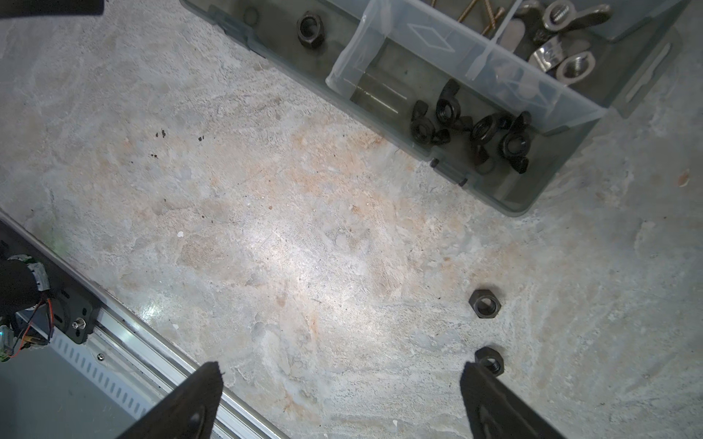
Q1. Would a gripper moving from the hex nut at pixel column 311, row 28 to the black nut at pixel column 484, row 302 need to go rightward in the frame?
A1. yes

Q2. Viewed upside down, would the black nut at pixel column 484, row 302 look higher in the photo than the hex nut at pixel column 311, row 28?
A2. yes

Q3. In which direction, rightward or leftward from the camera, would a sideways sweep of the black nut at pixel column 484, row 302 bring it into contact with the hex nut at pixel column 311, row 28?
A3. leftward

